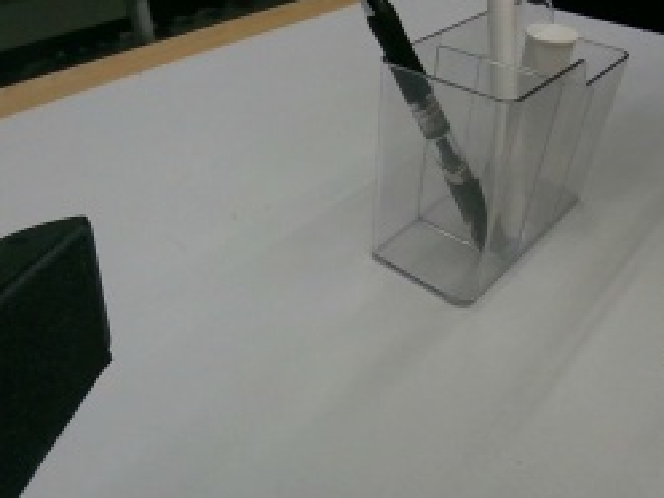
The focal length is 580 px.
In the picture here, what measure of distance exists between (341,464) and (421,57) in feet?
0.562

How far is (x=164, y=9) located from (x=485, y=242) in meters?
2.550

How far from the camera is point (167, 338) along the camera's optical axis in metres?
0.255

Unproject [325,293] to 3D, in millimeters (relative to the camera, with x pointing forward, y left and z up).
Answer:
(277, 3, -21)

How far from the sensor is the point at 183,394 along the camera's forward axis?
0.760ft

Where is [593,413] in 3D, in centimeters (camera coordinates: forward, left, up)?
(22.3, -10.2, -6.5)

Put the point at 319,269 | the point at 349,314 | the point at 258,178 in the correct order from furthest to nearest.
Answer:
the point at 258,178, the point at 319,269, the point at 349,314

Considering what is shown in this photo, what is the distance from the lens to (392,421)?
0.726ft

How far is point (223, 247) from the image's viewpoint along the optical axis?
304mm

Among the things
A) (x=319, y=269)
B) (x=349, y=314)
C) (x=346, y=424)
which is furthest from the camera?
(x=319, y=269)

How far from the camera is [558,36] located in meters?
0.301

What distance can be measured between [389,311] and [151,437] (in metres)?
0.115

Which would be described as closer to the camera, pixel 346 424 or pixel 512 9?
pixel 346 424

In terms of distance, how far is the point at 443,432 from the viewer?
0.217 m

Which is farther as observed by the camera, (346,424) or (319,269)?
(319,269)

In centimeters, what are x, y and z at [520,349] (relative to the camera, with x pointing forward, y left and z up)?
(24.9, -8.2, -4.4)

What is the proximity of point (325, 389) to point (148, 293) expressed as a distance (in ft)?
0.334

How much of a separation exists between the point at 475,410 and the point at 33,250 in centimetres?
18.9

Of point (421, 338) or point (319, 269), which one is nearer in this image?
point (421, 338)

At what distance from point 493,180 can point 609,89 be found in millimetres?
103

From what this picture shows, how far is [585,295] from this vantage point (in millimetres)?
275

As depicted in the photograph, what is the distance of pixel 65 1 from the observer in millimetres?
1694

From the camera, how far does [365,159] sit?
1.223 ft
